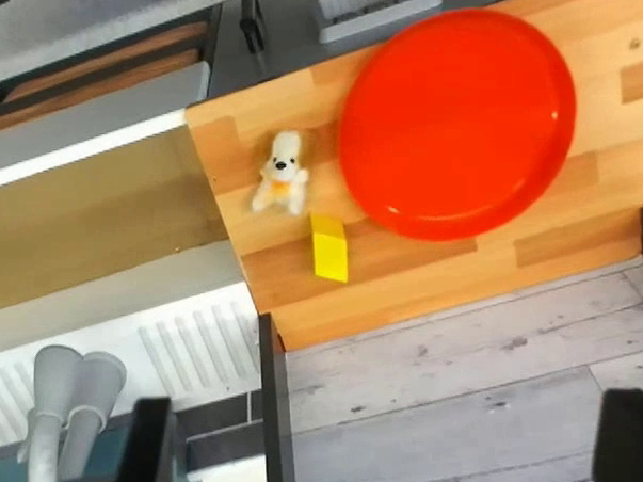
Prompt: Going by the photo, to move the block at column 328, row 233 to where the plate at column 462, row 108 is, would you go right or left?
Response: Right

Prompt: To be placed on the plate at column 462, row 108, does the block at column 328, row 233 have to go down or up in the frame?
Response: Up

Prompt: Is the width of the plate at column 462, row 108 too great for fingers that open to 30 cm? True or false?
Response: False

